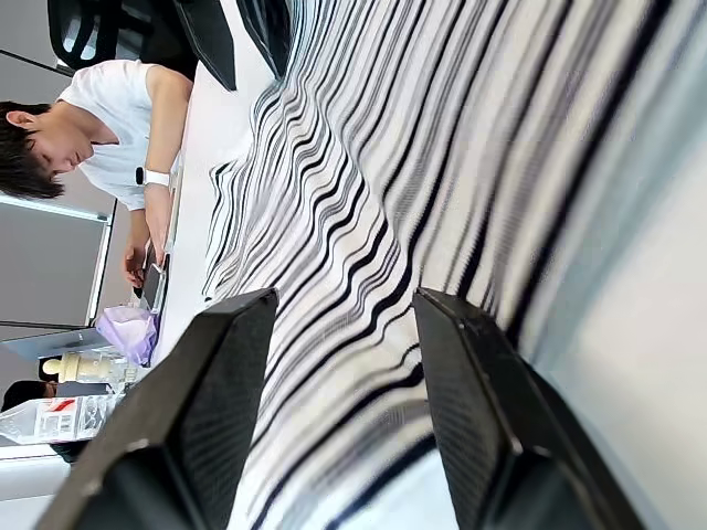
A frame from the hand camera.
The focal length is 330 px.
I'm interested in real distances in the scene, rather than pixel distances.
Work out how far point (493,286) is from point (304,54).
~200 millimeters
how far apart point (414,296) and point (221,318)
~52 millimeters
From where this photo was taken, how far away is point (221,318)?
~73 millimeters
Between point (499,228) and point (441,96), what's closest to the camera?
Point (499,228)
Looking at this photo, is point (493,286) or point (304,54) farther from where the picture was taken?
Point (304,54)
